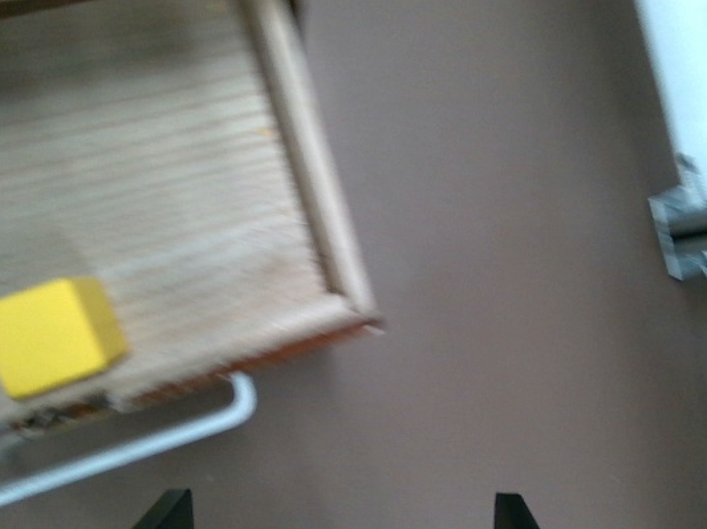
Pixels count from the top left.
Relative to the jaws, the side-to-side position of the handle is 11.0 centimeters left.
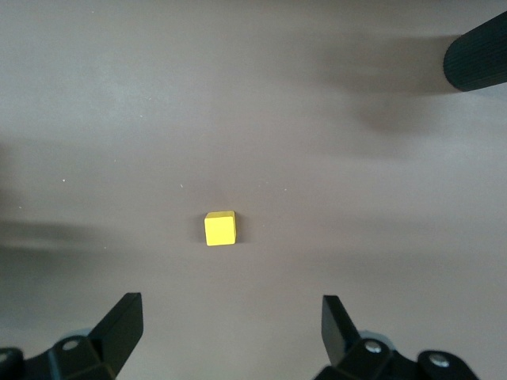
Relative to the jaws, the side-to-side position of the yellow block is 4.5 centimeters left.
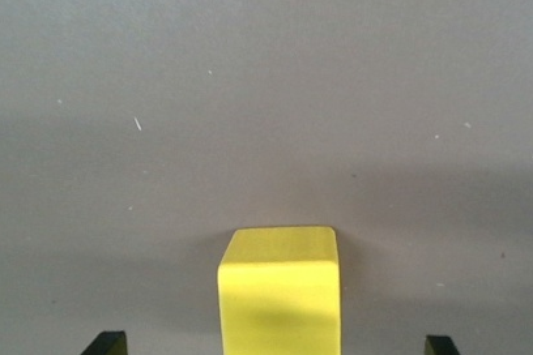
Relative to the jaws, the side-to-side position of the yellow block is 0.3 centimeters left.
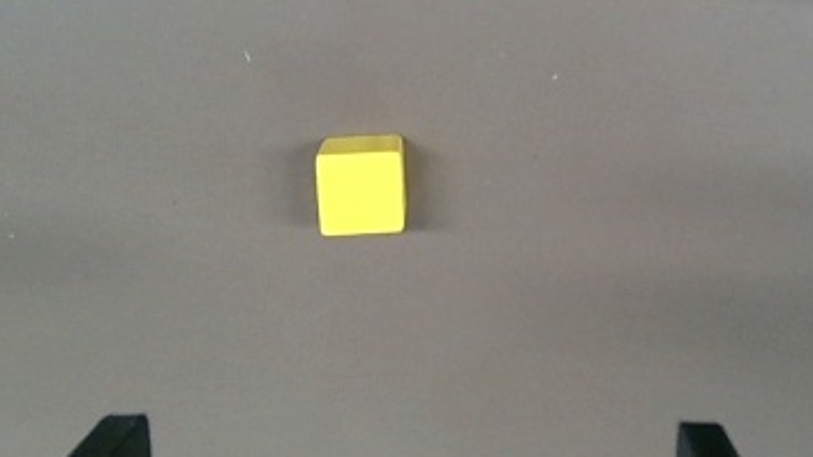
Relative to the jaws, the side-to-side position of the yellow block is 5.5 centimeters left.
